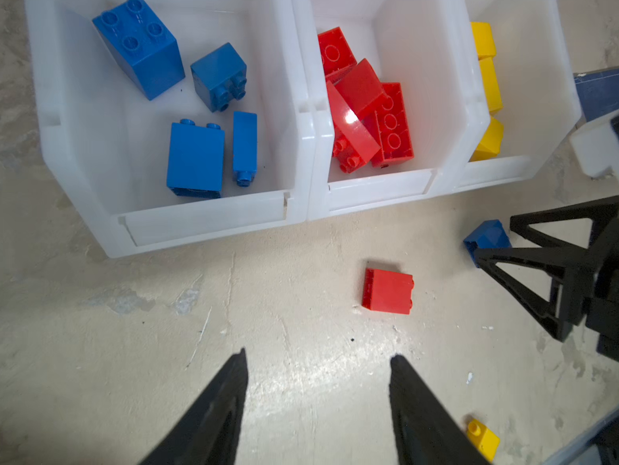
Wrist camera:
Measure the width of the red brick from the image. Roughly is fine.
Around 4 cm, I'd say.

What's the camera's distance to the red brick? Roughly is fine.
22 cm from the camera.

